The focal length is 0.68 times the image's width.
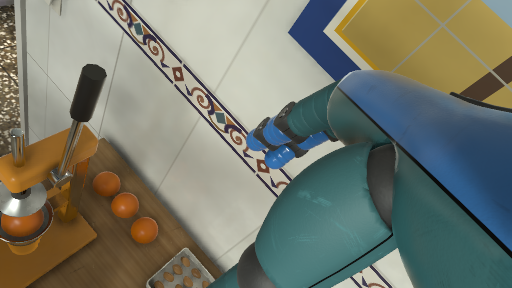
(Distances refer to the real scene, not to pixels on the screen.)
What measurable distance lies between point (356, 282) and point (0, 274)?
74.3 cm

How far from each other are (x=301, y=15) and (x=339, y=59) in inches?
3.31

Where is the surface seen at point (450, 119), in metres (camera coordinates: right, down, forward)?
(0.041, -0.005, 0.074)

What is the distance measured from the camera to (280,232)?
93 millimetres

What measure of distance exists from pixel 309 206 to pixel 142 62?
0.777 m

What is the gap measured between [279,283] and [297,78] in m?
0.496

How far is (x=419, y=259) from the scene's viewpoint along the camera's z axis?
2.65 inches

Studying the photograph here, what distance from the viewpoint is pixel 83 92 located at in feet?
1.395

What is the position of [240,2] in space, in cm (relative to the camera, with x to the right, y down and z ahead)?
(-2.5, -22.8, 56.5)

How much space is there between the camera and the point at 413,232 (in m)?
0.068

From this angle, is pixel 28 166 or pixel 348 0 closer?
pixel 348 0

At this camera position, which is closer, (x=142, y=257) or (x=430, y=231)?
(x=430, y=231)

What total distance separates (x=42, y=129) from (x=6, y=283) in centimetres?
75.9

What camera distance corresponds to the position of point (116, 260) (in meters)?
0.877

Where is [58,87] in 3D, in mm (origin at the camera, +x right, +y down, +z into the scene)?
(-619, -177, 1100)

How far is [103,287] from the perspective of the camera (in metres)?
0.833

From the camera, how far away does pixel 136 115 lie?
90.3 centimetres

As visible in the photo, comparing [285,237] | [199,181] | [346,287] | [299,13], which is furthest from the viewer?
[199,181]

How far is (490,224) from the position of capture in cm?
5.5

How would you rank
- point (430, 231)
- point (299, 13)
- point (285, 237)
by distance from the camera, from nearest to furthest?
point (430, 231), point (285, 237), point (299, 13)

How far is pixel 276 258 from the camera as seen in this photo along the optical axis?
0.307 feet

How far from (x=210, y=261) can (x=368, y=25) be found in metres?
0.769

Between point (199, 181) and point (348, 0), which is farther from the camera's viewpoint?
point (199, 181)
